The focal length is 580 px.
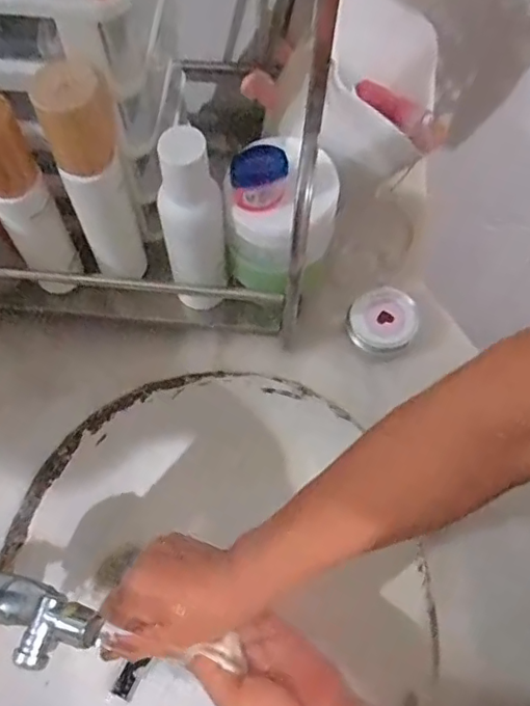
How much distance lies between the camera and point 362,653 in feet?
1.579

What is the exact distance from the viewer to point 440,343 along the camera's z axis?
50.2 centimetres

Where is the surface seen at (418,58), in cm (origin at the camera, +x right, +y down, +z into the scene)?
(11.4, -21.8, 49.7)

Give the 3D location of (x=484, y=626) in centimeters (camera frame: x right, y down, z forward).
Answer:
(16.5, 20.7, 42.3)

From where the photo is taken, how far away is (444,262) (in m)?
0.737

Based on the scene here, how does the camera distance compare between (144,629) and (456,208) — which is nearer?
(144,629)

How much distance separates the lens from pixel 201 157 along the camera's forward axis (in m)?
0.362

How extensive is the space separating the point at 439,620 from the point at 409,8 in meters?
0.450

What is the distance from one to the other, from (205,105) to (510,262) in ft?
1.266

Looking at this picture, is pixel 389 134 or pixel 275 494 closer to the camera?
pixel 389 134

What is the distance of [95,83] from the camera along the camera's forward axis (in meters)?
0.365

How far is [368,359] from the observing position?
507 mm

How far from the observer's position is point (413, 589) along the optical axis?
47.8cm

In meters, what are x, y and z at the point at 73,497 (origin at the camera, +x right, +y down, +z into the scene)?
(-0.189, 0.143, 0.543)

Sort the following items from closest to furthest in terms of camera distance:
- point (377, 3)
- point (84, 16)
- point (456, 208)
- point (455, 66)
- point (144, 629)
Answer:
1. point (84, 16)
2. point (144, 629)
3. point (377, 3)
4. point (455, 66)
5. point (456, 208)

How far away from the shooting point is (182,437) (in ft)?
1.860

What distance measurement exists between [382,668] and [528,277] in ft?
1.574

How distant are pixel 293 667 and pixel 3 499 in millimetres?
271

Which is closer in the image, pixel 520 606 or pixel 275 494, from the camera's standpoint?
pixel 520 606

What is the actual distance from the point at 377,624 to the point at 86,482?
305 millimetres

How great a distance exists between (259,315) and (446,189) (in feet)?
0.934

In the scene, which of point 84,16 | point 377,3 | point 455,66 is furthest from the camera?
point 455,66

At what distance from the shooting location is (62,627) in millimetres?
327
